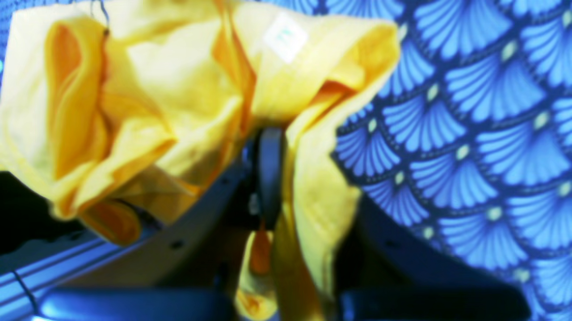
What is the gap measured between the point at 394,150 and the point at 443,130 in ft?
0.074

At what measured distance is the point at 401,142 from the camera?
0.393 feet

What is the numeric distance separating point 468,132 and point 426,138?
0.017m

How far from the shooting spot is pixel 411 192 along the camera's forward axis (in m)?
0.122

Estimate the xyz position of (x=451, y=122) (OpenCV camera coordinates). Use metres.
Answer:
(0.074, -0.017, 0.110)

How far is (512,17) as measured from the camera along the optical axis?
0.093 meters

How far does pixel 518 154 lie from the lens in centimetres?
10.2

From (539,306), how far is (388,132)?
103 millimetres

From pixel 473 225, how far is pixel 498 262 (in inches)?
0.78

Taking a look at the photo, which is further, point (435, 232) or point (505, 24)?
point (435, 232)

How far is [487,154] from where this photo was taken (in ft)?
0.349

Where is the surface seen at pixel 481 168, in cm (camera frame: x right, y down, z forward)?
(8.7, 0.3, 10.8)

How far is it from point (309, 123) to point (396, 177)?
58mm

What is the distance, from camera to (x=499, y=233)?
0.361ft

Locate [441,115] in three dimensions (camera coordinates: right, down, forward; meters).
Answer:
(0.070, -0.021, 0.110)

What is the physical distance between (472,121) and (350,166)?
57 mm

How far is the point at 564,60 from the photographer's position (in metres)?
0.090

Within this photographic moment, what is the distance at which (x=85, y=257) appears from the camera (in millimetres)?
293

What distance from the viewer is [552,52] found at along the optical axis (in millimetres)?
91
